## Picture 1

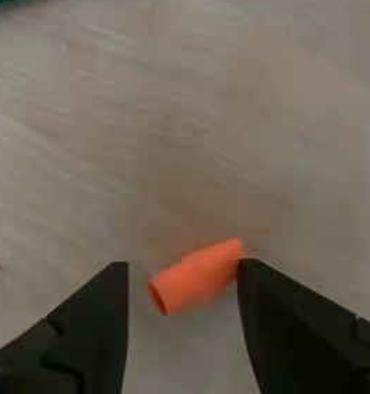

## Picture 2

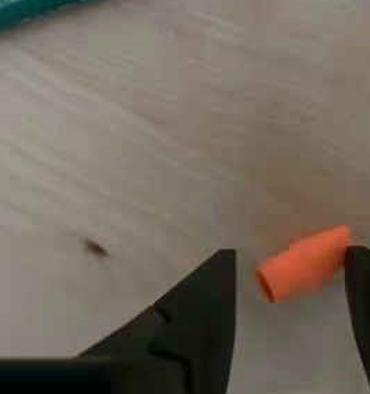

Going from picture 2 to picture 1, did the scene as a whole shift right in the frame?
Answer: no
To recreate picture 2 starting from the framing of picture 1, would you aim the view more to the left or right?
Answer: left
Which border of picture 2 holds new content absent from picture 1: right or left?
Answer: left
